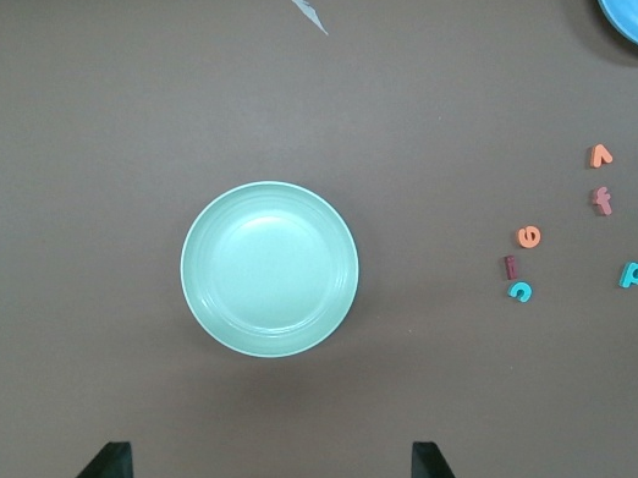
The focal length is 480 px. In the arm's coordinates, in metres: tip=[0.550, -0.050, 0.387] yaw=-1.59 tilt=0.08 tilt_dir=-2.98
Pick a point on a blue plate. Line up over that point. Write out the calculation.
Blue plate: pixel (268, 264)
Going straight down, the gripper lands at: (289, 272)
Offset right in the picture: about -0.025 m
Offset up in the picture: about 0.010 m
Picture right, in the arm's axes = (cos(yaw), sin(yaw)) = (cos(-1.59), sin(-1.59)) = (-0.019, -1.000)
Picture up, in the arm's axes = (-sin(yaw), cos(yaw)) = (1.000, -0.019)
Move = offset right * picture right + offset up * picture up = -0.025 * (-0.019, -1.000) + 0.010 * (1.000, -0.019) = (0.010, 0.025) m
Goal = tip + move = (0.550, -0.050) + (0.010, 0.025) = (0.560, -0.025) m
Length of the move = sqrt(0.010^2 + 0.025^2) = 0.027 m
Lined up already (within 0.02 m)? 0.027 >= 0.02, so no
